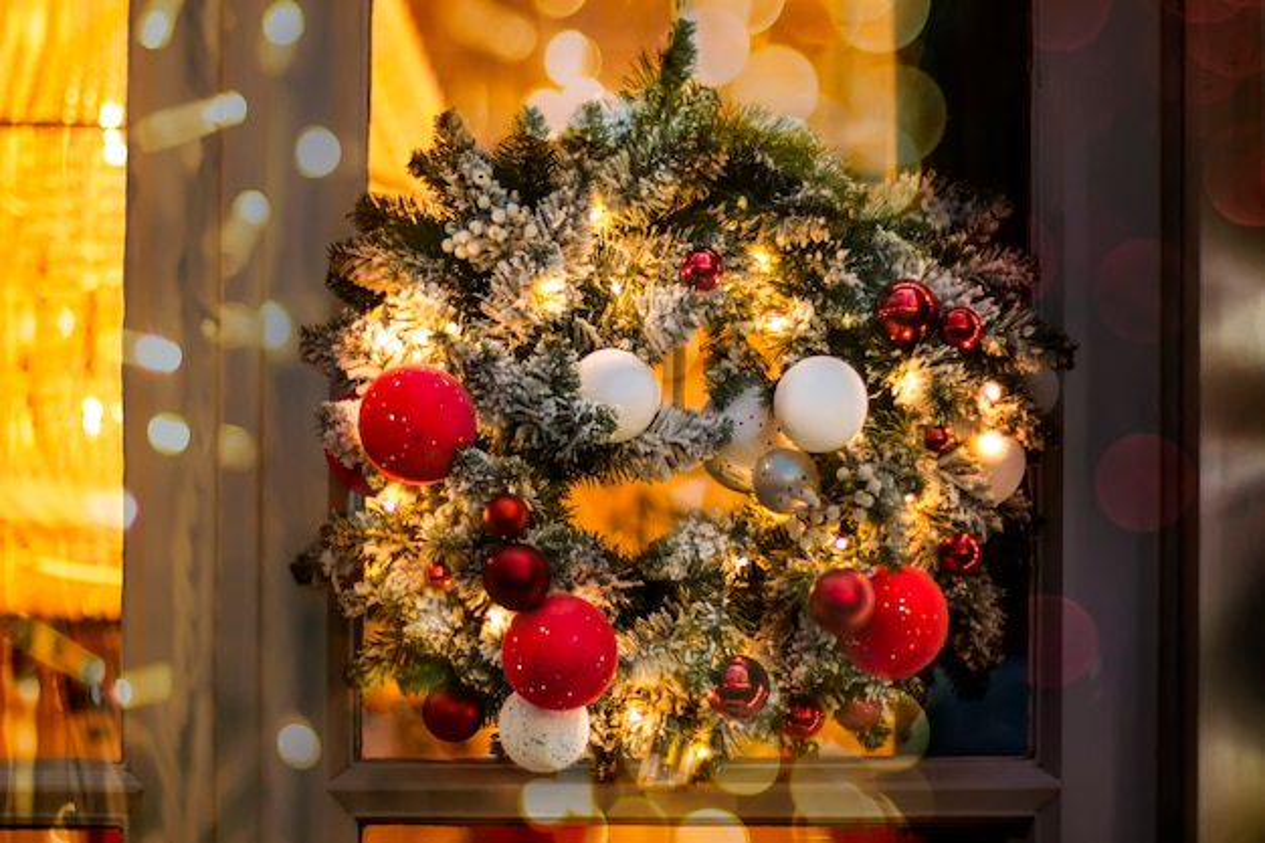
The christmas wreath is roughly 0.503m across.
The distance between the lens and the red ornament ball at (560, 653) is 1.146m.
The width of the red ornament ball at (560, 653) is 0.077m.
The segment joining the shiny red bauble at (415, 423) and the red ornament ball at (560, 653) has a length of 0.178m.
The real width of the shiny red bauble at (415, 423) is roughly 0.079m.
